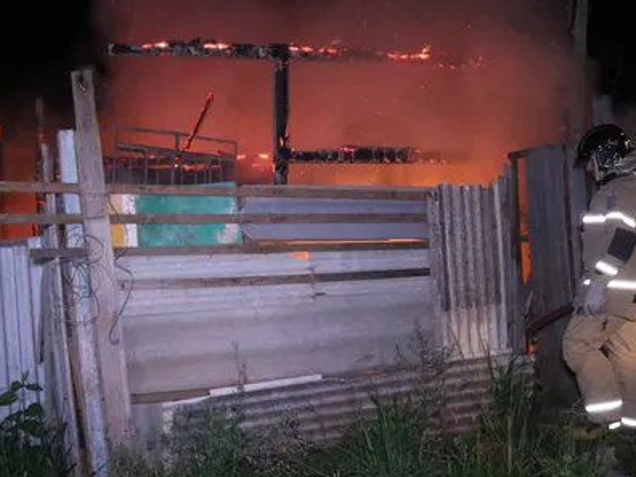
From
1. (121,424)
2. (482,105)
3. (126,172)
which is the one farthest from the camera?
(482,105)

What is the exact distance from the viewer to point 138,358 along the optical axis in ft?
18.7

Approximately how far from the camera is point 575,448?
17.3 ft

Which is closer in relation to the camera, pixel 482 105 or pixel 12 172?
pixel 482 105

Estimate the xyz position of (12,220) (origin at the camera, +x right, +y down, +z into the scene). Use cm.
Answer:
(-207, -12, 527)

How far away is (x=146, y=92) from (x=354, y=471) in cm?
1047

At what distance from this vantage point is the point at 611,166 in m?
5.94

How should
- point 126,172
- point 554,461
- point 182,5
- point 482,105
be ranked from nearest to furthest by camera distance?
1. point 554,461
2. point 126,172
3. point 482,105
4. point 182,5

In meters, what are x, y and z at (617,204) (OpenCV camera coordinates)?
(2.10, -0.23, 5.80)

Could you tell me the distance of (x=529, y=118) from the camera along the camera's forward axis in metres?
11.4

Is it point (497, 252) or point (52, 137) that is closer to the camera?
point (497, 252)

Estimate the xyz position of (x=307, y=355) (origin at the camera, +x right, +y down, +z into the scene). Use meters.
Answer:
(-0.09, 0.94, 6.38)

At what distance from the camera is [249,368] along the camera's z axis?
20.1 ft

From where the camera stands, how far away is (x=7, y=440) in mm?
5320

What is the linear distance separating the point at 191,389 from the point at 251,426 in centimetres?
52

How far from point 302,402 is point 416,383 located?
3.37 feet

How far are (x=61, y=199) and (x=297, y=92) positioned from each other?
7666mm

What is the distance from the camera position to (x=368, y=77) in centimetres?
1263

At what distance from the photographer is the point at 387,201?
682 cm

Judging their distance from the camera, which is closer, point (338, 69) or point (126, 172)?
point (126, 172)

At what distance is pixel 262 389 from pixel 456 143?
268 inches

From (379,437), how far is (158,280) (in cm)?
196

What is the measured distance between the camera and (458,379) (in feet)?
22.1
